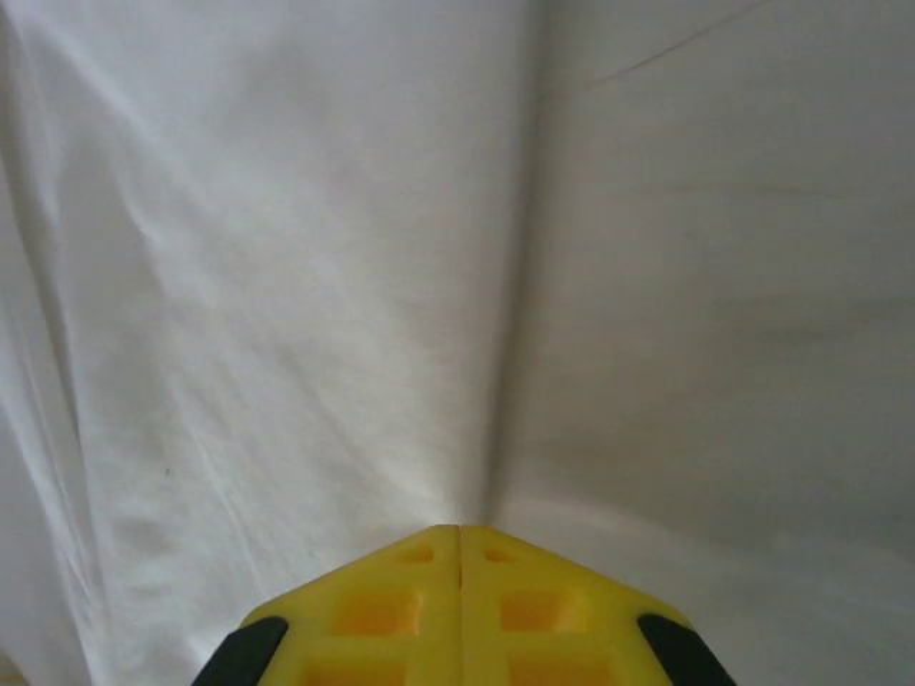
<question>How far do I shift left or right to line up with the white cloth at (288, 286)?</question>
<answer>Maybe 3.6 cm left.</answer>
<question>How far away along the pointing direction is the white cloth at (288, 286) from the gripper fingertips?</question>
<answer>It's 4.5 cm.</answer>
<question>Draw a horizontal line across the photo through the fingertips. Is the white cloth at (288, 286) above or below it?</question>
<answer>The white cloth at (288, 286) appears above the fingertips in the photo.</answer>
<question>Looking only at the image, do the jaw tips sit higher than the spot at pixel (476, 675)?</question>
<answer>Yes.</answer>
